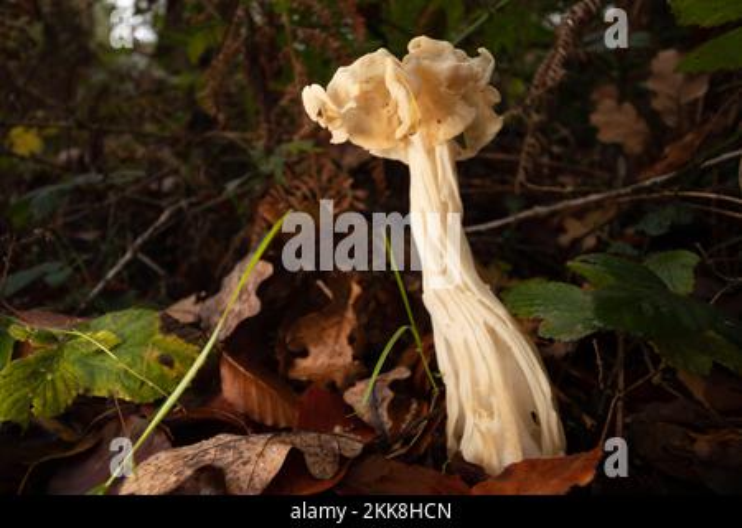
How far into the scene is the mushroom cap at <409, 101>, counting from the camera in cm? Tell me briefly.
22.4 cm, roughly.
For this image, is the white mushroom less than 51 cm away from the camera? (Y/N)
Y
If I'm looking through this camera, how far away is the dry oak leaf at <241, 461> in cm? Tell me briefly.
21.3 cm.
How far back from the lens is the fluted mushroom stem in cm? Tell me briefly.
Approximately 23.9 cm.
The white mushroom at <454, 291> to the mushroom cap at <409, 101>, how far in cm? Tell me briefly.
Just about 5.5 cm.
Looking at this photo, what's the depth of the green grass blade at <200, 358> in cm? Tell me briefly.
Around 22.8 cm.
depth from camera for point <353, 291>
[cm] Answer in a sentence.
Its depth is about 29.3 cm.
